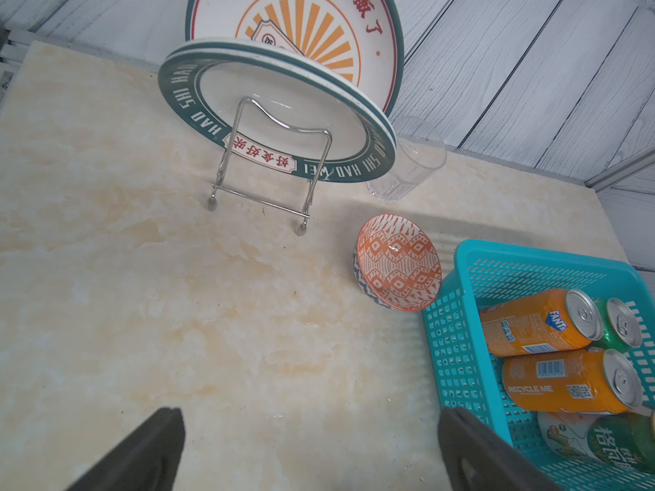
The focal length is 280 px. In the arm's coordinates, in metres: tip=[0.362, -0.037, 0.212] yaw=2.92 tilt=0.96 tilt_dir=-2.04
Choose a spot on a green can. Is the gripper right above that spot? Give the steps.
Green can: at (620, 338)
Spot straight below the gripper: (234, 405)
Offset right in the picture ≈ 0.405 m
Offset up in the picture ≈ 0.062 m
Picture right, in the arm's axes = (cos(yaw), sin(yaw)) = (cos(2.92), sin(2.92)) = (-0.976, 0.220)
Picture up, in the arm's axes = (-sin(yaw), cos(yaw)) = (-0.220, -0.976)
Move = offset right × picture right + offset up × picture up = 0.405 × (-0.976, 0.220) + 0.062 × (-0.220, -0.976) = (-0.409, 0.029) m
Target = tip + move = (0.362, -0.037) + (-0.409, 0.029) = (-0.047, -0.008) m
Length of the move = √((-0.409)² + 0.029²) = 0.410 m
Lined up (within 0.02 m)? 0.410 ≥ 0.02, so no
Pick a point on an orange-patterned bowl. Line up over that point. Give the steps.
Orange-patterned bowl: at (397, 262)
Spot straight below the gripper: (234, 405)
Offset right in the picture ≈ 0.197 m
Offset up in the picture ≈ 0.160 m
Picture right, in the arm's axes = (cos(yaw), sin(yaw)) = (cos(2.92), sin(2.92)) = (-0.976, 0.220)
Picture up, in the arm's axes = (-sin(yaw), cos(yaw)) = (-0.220, -0.976)
Move = offset right × picture right + offset up × picture up = 0.197 × (-0.976, 0.220) + 0.160 × (-0.220, -0.976) = (-0.227, -0.113) m
Target = tip + move = (0.362, -0.037) + (-0.227, -0.113) = (0.135, -0.150) m
Length of the move = √((-0.227)² + (-0.113)²) = 0.254 m
Already lined up (within 0.02 m)? 0.254 ≥ 0.02, so no
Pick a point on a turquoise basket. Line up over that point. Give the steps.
Turquoise basket: at (499, 272)
Spot straight below the gripper: (234, 405)
Offset right in the picture ≈ 0.306 m
Offset up in the picture ≈ 0.140 m
Picture right, in the arm's axes = (cos(yaw), sin(yaw)) = (cos(2.92), sin(2.92)) = (-0.976, 0.220)
Picture up, in the arm's axes = (-sin(yaw), cos(yaw)) = (-0.220, -0.976)
Move = offset right × picture right + offset up × picture up = 0.306 × (-0.976, 0.220) + 0.140 × (-0.220, -0.976) = (-0.329, -0.069) m
Target = tip + move = (0.362, -0.037) + (-0.329, -0.069) = (0.033, -0.106) m
Length of the move = √((-0.329)² + (-0.069)²) = 0.336 m
Already lined up (within 0.02 m)? 0.336 ≥ 0.02, so no
